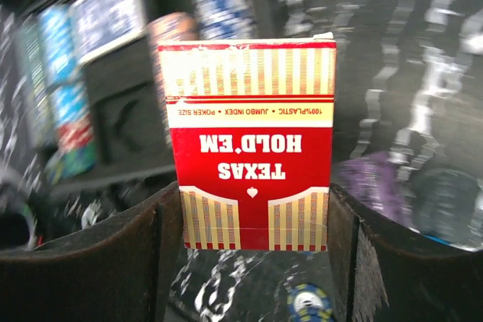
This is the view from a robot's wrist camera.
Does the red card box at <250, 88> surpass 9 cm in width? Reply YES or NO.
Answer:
NO
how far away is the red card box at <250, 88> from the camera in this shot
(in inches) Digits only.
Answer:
4.5
